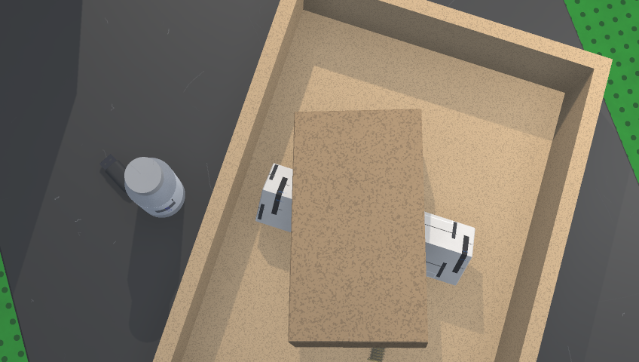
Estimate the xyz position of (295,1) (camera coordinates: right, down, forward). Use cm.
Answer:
(-2.1, -16.0, 67.1)

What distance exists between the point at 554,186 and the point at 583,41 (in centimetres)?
109.9

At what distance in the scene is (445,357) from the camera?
69.0 centimetres

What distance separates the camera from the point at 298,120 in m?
0.668

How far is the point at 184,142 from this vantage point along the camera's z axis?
720mm

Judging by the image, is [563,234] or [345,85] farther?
[345,85]

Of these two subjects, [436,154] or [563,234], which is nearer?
[563,234]

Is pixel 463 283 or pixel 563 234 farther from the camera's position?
pixel 463 283

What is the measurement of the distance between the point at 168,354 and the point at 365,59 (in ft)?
1.105

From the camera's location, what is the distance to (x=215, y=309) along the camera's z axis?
27.11 inches

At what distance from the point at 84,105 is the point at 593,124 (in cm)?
47.2

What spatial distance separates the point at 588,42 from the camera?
5.452 ft

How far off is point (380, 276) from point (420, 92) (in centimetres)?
20.8

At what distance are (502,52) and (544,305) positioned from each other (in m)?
0.235

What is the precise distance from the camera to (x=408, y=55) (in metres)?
0.743

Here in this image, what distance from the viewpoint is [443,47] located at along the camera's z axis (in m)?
0.730

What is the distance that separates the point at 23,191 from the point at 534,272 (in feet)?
1.552

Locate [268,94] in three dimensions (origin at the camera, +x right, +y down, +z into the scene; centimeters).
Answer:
(-4.7, -7.9, 68.9)

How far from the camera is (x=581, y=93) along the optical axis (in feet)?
2.256

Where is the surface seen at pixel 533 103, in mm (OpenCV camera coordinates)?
(210, -76, 739)

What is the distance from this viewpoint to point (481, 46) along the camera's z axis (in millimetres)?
700
